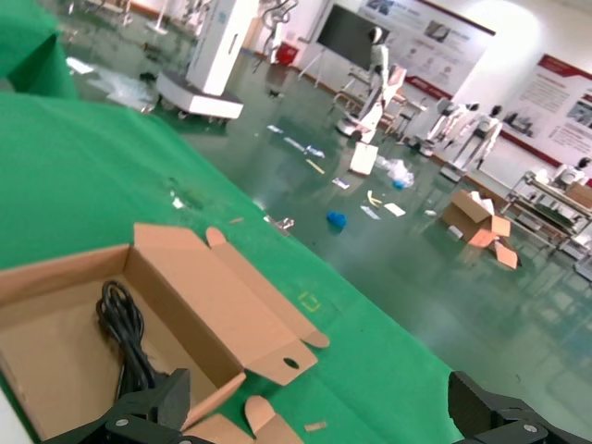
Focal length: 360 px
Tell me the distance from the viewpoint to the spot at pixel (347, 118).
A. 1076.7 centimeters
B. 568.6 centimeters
B
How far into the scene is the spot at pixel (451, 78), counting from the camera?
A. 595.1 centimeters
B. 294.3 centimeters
A
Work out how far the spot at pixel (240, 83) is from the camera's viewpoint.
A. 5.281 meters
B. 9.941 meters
A
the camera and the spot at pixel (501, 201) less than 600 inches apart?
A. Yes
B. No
A
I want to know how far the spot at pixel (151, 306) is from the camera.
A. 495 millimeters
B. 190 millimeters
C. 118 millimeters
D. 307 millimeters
A
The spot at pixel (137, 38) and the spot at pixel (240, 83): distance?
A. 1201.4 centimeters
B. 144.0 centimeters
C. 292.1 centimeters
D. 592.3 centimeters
B
